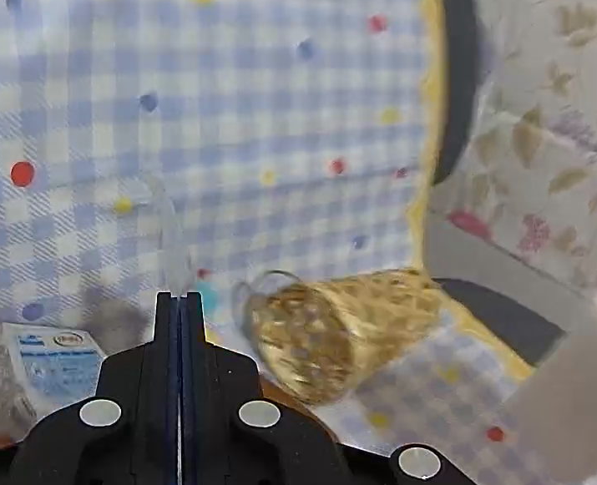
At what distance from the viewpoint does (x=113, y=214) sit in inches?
12.22

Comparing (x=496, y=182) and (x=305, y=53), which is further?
(x=496, y=182)

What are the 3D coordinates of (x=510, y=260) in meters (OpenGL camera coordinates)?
(0.318, -0.034, -0.723)

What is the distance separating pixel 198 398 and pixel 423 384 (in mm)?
355

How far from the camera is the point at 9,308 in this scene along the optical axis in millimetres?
287

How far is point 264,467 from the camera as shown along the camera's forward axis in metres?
0.08

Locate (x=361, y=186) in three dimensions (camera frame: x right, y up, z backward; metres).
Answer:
(0.055, 0.047, -0.447)

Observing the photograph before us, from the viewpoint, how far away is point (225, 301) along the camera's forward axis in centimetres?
41.1

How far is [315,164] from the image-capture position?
0.41 metres

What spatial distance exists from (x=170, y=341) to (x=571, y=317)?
72.3 cm

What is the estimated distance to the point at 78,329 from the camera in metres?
0.33

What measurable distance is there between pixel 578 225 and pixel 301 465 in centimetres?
68.9

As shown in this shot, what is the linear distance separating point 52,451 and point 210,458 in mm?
24

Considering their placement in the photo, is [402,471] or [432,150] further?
[432,150]

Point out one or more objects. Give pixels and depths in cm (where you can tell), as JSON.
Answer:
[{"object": "yellow foam fruit net", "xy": [346, 333]}, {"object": "small milk carton", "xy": [46, 366], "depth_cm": 27.2}, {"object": "blue checked cloth", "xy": [46, 49], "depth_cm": 24.1}]

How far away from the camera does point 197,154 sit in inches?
13.18

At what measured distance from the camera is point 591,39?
0.55 meters

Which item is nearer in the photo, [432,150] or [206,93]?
[206,93]
